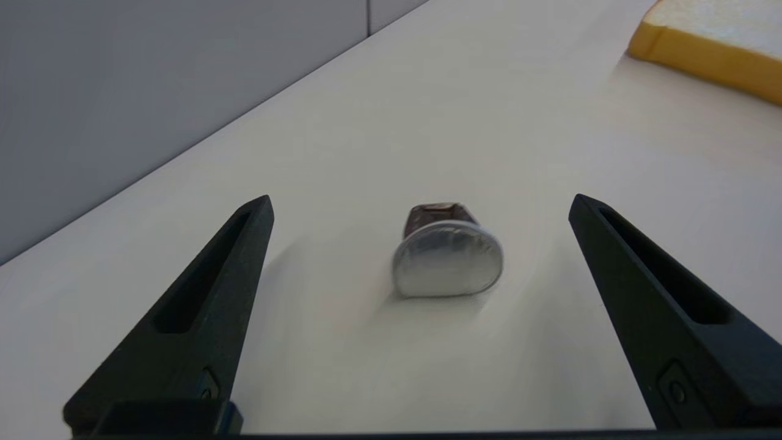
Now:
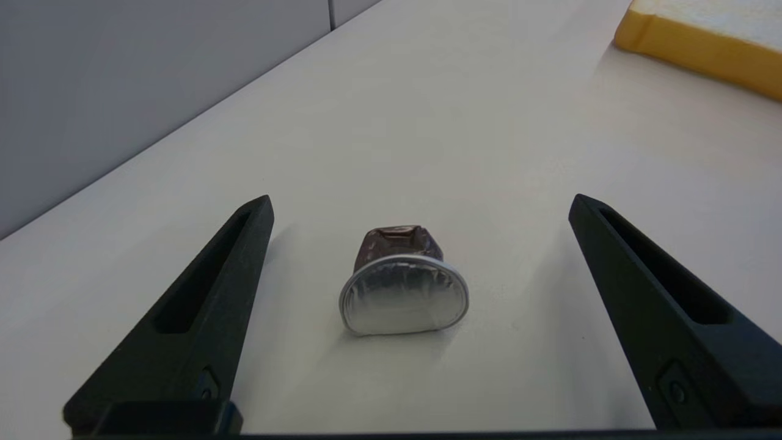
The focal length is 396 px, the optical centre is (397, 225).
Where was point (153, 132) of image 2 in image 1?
[212, 122]
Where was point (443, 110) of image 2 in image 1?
[472, 109]
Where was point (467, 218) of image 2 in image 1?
[496, 202]
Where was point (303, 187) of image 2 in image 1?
[348, 173]
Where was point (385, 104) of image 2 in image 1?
[419, 102]
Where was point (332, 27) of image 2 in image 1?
[368, 33]
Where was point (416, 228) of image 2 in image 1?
[455, 205]
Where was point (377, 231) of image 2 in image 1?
[421, 207]
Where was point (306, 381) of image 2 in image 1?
[357, 335]
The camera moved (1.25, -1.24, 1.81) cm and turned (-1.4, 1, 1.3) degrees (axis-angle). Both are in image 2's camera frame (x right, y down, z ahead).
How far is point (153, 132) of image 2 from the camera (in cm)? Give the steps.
Same point in image 1: (212, 122)
Lens distortion: small
With the camera's turn undone = (212, 122) rotated by (1.4, -1, -1.3) degrees = (200, 115)
Disparity in x = 200 - 153 = 47 px
Pixels from centre = 200 - 397 = -197 px
Depth = (focal length × move right - pixels from centre × move ahead) / disparity = (396 × 1.25 - (-197) × 1.81) / 47 = (495 - (-356.57)) / 47 = 851.57 / 47 = 18.1 cm
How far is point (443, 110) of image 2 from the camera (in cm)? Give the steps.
Same point in image 1: (472, 109)
Lens distortion: small
With the camera's turn undone = (472, 109) rotated by (1.4, -1, -1.3) degrees = (463, 97)
Disparity in x = 463 - 443 = 20 px
Pixels from centre = 463 - 397 = 66 px
Depth = (focal length × move right - pixels from centre × move ahead) / disparity = (396 × 1.25 - 66 × 1.81) / 20 = (495 - 119.46) / 20 = 375.54 / 20 = 18.8 cm
